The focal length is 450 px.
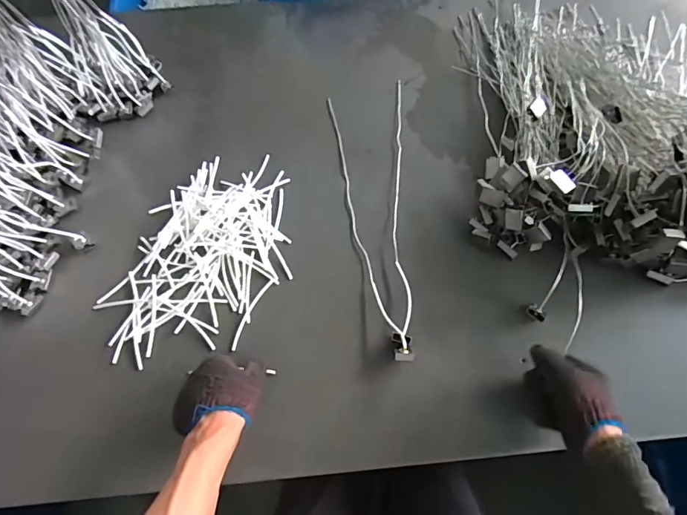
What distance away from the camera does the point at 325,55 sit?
39.02 inches

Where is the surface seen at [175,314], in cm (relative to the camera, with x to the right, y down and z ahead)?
(-24.7, 8.4, 67.8)

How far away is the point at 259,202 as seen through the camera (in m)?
0.755

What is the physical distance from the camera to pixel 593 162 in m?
0.634

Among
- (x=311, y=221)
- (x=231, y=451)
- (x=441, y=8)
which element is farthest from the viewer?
(x=441, y=8)

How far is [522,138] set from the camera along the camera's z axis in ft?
2.458

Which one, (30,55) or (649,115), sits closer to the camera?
(649,115)

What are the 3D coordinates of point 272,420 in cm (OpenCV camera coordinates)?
(-9.4, 21.8, 60.3)

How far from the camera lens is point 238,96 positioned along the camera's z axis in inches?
35.57

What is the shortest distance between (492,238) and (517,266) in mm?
57

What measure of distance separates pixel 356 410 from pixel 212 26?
3.007 ft

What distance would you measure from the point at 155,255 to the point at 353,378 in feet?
1.217

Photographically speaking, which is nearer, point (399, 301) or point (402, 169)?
point (399, 301)

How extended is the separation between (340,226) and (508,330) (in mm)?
307

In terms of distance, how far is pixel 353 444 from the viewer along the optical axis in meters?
0.582

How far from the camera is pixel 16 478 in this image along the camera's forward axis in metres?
0.597

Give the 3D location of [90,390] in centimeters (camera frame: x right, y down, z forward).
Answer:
(-34.9, 18.5, 64.2)

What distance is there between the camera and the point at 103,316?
2.264 ft

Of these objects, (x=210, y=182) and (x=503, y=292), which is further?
(x=210, y=182)

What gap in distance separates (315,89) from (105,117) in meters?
0.404

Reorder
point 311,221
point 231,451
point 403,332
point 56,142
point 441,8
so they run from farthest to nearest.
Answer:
1. point 441,8
2. point 56,142
3. point 311,221
4. point 403,332
5. point 231,451

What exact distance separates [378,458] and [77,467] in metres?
0.392

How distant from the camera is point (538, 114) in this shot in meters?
0.739
